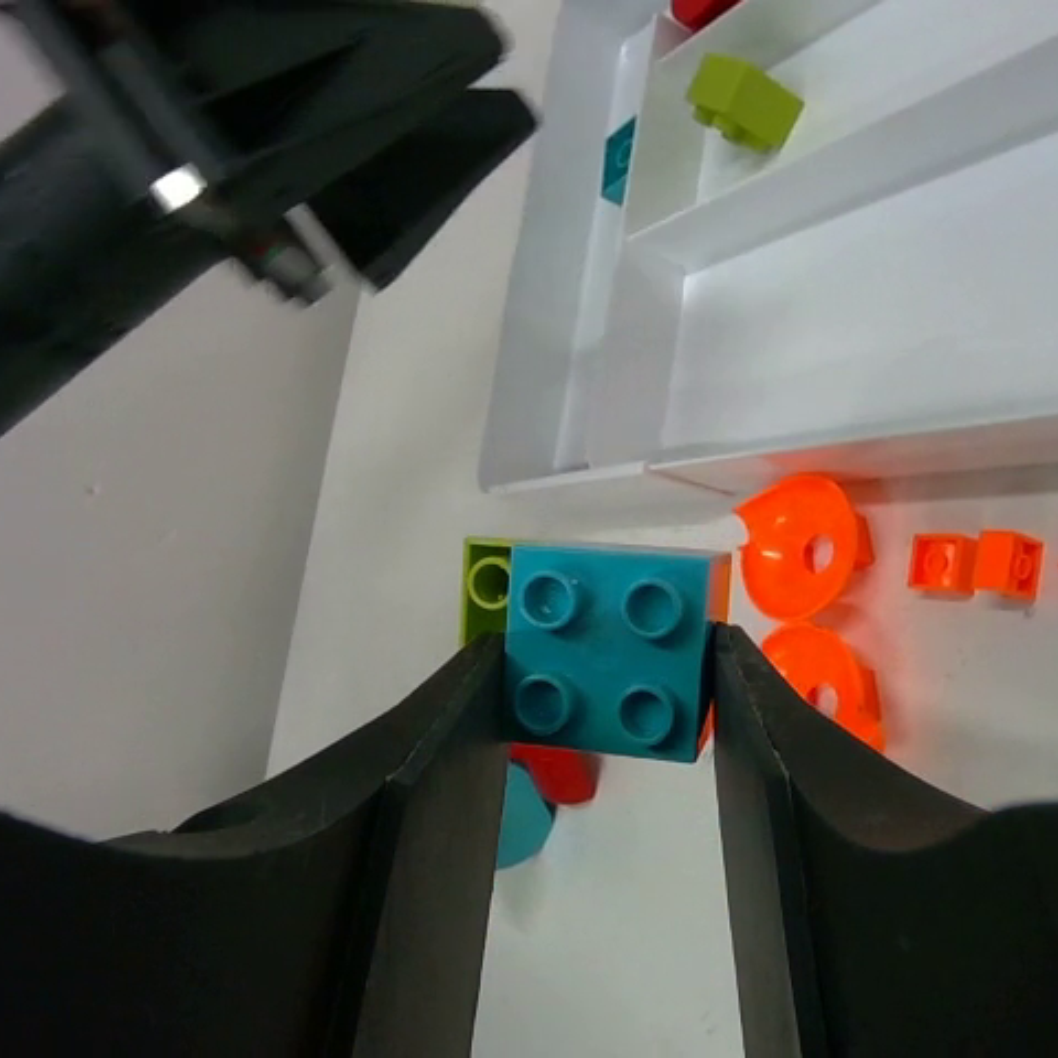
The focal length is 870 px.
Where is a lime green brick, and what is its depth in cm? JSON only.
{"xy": [735, 98], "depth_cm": 31.8}
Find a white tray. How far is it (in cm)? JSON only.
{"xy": [1043, 230], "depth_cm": 24.1}
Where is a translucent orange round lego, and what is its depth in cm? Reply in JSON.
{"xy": [807, 538], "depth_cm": 27.9}
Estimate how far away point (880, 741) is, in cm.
24.6
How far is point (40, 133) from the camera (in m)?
0.222
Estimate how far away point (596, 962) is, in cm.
33.9
